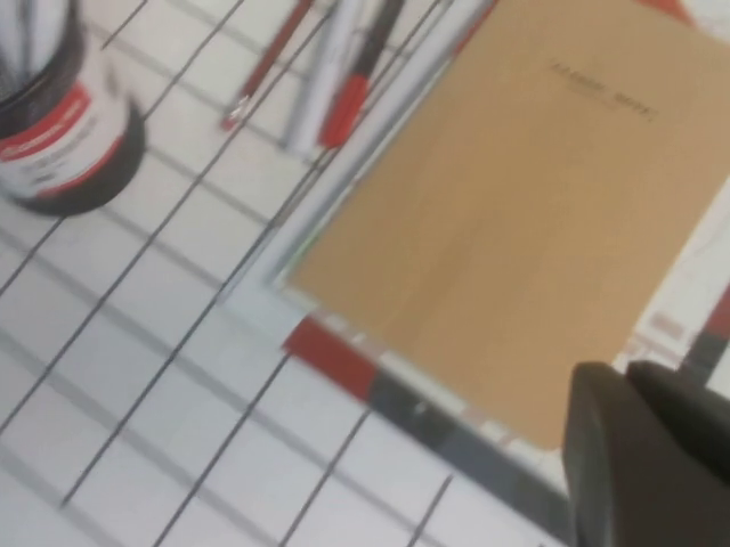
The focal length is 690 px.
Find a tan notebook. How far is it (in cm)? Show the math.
Position in the image: (503, 250)
Edge pixels: (420, 109), (666, 268)
Size in the image = sqrt((666 - 420)**2 + (268 - 109)**2) = 293 px
True size ~ 13.7 cm
Depth = focal length * true size / size in the image = 690 * 13.7 / 293 = 32.3 cm
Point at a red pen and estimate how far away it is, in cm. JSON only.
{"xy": [236, 113], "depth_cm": 37.3}
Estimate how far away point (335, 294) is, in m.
0.318
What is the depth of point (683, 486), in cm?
8.0
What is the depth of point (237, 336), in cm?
33.3
